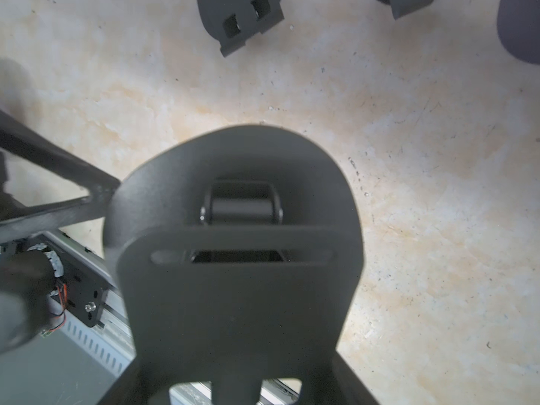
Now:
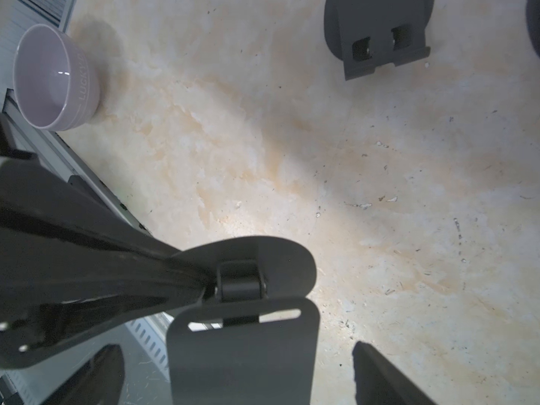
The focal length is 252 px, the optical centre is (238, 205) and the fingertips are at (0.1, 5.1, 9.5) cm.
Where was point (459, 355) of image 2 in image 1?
[386, 284]
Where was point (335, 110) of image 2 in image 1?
[228, 88]
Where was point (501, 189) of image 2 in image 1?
[378, 119]
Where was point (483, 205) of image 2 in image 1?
[368, 138]
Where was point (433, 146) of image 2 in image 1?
[315, 98]
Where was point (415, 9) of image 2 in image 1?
out of view
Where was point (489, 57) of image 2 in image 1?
[337, 7]
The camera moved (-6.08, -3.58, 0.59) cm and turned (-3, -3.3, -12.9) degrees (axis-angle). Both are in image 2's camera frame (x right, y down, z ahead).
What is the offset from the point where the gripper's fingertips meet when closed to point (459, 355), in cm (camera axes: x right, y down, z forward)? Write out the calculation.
In image 1: (386, 284)
Lens distortion: small
Corrected for the turn = (386, 284) rotated by (3, 3.3, 12.9) degrees = (383, 305)
Disparity in x = 383 - 459 = -76 px
Pixels from centre = 383 - 238 = 145 px
Depth = (focal length * move right - pixels from centre * move ahead) / disparity = (252 * (-6.08) - 145 * 0.59) / (-76) = (-1532.16 - 85.55) / (-76) = -1617.71 / (-76) = 21.3 cm
Right of the camera: about 18.7 cm
Down from the camera: about 11.8 cm
From the fingertips = (right, down, depth) - fingertips = (18.7, 11.8, 21.3) - (0.1, 5.1, 9.5) = (18.6, 6.7, 11.8) cm
Between the fingers? no
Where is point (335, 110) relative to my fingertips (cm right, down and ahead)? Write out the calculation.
In image 1: (228, 88)
Lens distortion: small
Corrected for the turn = (228, 88) rotated by (3, 3.3, 12.9) degrees = (271, 74)
Disparity in x = 271 - 335 = -64 px
Pixels from centre = 271 - 238 = 33 px
Depth = (focal length * move right - pixels from centre * move ahead) / disparity = (252 * (-6.08) - 33 * 0.59) / (-64) = (-1532.16 - 19.47) / (-64) = -1551.63 / (-64) = 24.2 cm
Right of the camera: about 9.3 cm
Down from the camera: about -8.5 cm
From the fingertips = (right, down, depth) - fingertips = (9.3, -8.5, 24.2) - (0.1, 5.1, 9.5) = (9.2, -13.6, 14.7) cm
Between the fingers? no
